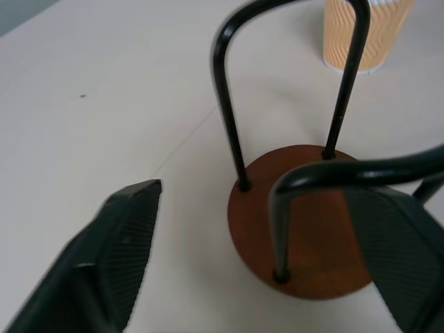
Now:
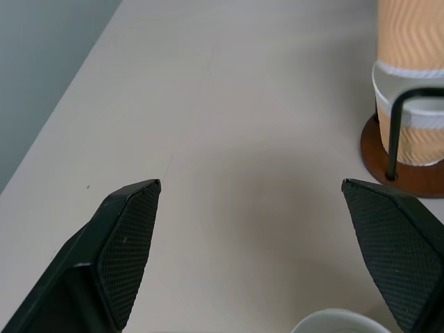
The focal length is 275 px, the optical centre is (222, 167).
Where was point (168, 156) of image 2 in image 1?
[195, 111]
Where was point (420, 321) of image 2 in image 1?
on the gripper
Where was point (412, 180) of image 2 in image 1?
out of view
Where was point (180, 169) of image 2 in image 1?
[208, 134]
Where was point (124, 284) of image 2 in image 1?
on the gripper
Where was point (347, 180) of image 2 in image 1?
on the gripper
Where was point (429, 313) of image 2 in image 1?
on the gripper
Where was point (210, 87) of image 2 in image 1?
[281, 46]
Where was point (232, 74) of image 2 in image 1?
[315, 42]
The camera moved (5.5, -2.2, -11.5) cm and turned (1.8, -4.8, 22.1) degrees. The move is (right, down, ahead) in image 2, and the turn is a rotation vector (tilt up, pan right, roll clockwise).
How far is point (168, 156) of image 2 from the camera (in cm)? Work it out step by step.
Match in image 1: (195, 111)
Lens distortion: small
Corrected for the turn = (195, 111) rotated by (-1.8, 4.8, -22.1) degrees = (200, 130)
Shift in x = 200 - 168 = 32 px
Pixels from centre = 200 - 222 = -22 px
Depth = (focal length · move right - pixels from centre · move ahead) / shift = (275 · 5.5 - (-22) · (-11.5)) / 32 = (1512.5 - 253) / 32 = 1259.5 / 32 = 39.4 cm
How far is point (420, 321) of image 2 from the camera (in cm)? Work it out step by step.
Match in image 1: it moves with the camera, so can't triangulate
Estimated depth ≈ 6.4 cm
